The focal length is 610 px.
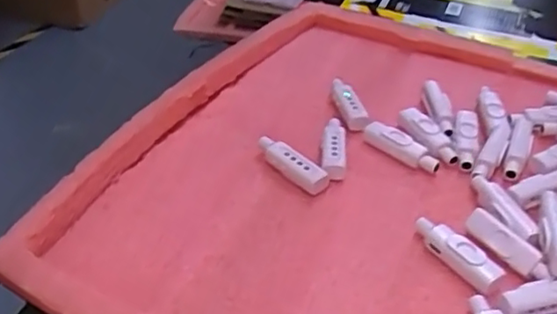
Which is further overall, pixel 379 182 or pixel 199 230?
pixel 379 182

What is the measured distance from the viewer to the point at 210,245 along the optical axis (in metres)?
0.34

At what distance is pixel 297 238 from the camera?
0.35 metres

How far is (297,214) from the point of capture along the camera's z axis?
374mm

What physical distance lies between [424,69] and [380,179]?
0.614 feet

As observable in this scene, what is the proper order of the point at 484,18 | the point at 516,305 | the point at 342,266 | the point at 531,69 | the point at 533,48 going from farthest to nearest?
the point at 484,18, the point at 533,48, the point at 531,69, the point at 342,266, the point at 516,305

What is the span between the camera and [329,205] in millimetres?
379

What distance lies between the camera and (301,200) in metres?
0.38

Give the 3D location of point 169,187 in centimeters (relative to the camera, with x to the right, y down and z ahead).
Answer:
(-6.9, 1.9, 38.5)

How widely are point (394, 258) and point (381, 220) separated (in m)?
0.03

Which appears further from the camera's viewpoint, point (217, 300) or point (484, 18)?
point (484, 18)

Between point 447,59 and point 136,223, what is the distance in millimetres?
311

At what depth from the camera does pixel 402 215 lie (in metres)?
0.37

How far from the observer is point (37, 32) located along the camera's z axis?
212.8cm

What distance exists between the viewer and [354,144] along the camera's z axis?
42.8 cm

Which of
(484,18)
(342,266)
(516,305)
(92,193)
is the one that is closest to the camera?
(516,305)

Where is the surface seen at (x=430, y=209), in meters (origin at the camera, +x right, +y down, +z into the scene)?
(0.092, 0.032, 0.372)

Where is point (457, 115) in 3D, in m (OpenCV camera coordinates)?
(0.126, -0.029, 0.432)

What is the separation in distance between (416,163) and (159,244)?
17.5cm

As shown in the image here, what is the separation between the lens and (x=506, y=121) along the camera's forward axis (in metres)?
0.44

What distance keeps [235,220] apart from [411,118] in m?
0.15

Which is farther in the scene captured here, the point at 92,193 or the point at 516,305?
the point at 92,193

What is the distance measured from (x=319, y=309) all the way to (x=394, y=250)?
0.209 feet
